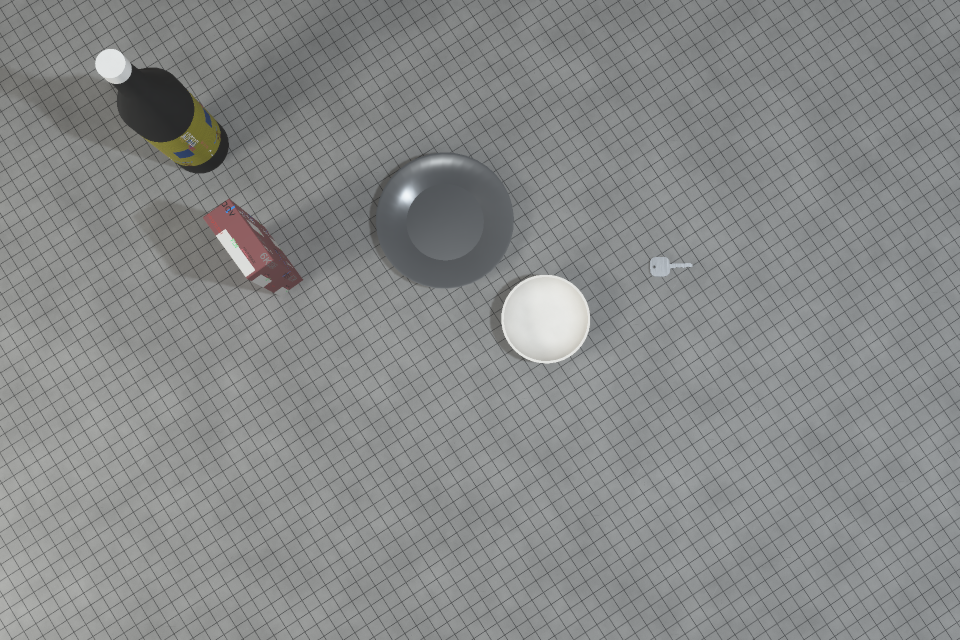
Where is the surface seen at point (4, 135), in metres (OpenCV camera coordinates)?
(-0.626, -0.243, 1.226)

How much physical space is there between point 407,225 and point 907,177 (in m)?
0.66

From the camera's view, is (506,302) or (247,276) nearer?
(247,276)

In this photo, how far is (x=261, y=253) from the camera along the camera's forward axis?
1034 mm

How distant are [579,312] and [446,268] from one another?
18.1 cm

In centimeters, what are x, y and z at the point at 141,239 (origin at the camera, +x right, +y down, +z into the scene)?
(-44.2, -10.5, 121.5)

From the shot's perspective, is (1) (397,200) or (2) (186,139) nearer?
(2) (186,139)

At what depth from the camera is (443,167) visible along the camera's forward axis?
121.2cm

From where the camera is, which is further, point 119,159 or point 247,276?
point 119,159

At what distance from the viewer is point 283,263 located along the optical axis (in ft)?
3.64

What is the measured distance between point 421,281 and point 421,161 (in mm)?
157

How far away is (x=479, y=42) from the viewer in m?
1.24

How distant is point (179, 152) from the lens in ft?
3.67

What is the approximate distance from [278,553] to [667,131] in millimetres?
744

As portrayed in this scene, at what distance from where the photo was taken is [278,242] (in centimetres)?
121.5

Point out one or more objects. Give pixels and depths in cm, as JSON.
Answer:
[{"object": "bottle", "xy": [165, 113], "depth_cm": 102.2}, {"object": "key", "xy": [664, 266], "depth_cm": 121.1}]

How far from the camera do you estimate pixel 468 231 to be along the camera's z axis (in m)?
1.21

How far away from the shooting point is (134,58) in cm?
123.5
